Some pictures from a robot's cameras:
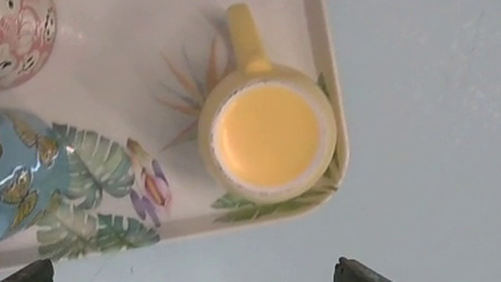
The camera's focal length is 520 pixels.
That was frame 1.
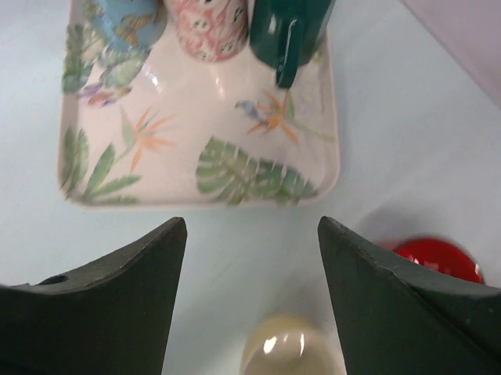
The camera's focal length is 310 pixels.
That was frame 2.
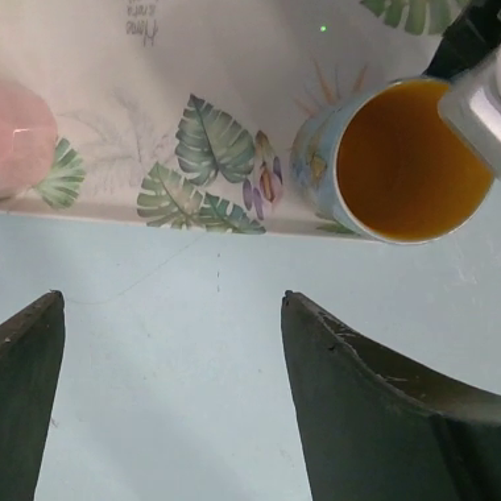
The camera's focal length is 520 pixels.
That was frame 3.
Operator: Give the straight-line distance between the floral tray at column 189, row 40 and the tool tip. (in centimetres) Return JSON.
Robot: {"result_cm": 26.8}
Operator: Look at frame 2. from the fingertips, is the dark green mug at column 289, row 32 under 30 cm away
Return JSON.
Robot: {"result": true}
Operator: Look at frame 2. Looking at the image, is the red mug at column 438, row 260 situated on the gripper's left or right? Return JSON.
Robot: {"result": "right"}
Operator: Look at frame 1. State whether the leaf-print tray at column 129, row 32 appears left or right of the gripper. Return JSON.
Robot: {"result": "left"}
